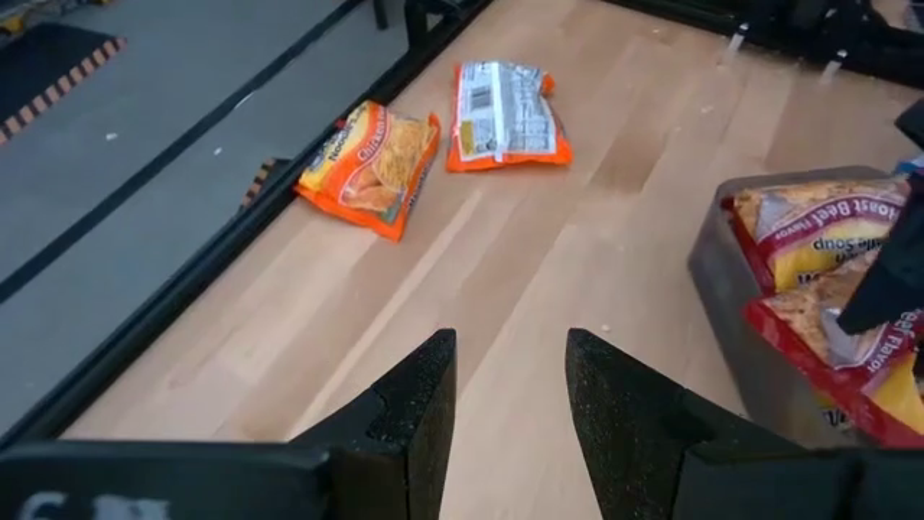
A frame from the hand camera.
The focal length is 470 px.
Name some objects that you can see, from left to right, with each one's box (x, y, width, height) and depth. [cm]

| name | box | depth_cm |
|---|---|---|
| orange noodle packet | [296, 101, 144, 140] | 42.8 |
| orange noodle packet | [446, 61, 126, 111] | 47.1 |
| gray plastic bin | [689, 166, 197, 282] | 30.9 |

